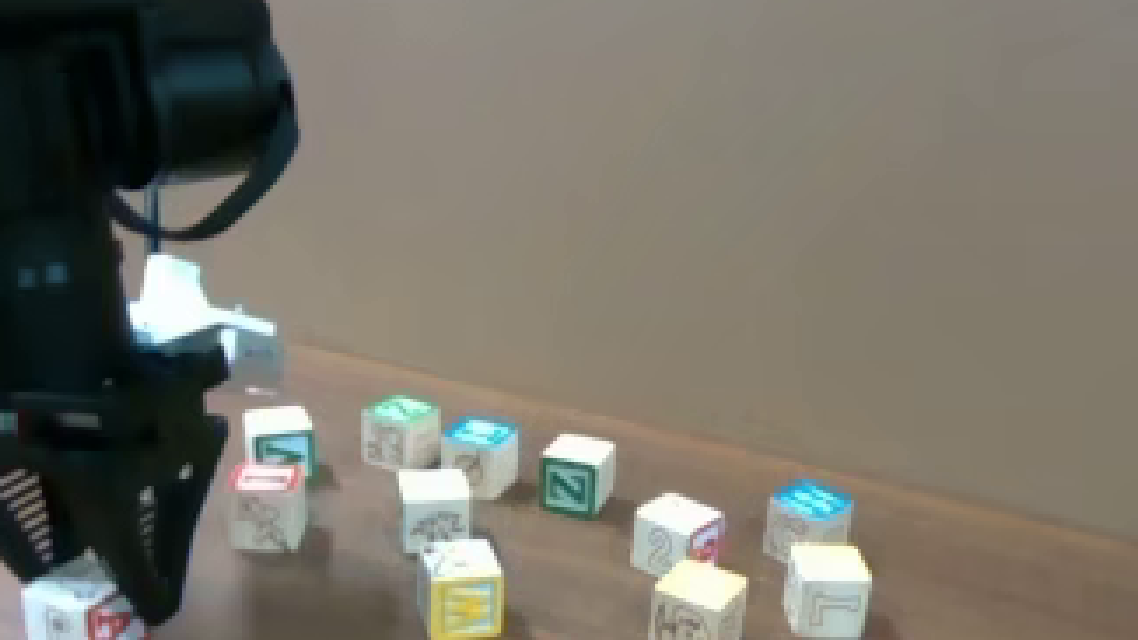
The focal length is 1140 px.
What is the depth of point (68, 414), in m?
0.36
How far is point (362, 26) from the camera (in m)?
0.67
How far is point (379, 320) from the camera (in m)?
0.74
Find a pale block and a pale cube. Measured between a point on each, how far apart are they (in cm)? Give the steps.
Pale block: pixel (702, 596), depth: about 45.4 cm
Pale cube: pixel (460, 568), depth: about 45.4 cm
Gap across the image: about 9.7 cm
Depth gap = 45.4 - 45.4 = 0.0 cm
Distance = sqrt(gap across the image^2 + depth gap^2) = sqrt(9.7^2 + 0.0^2) = 9.7 cm
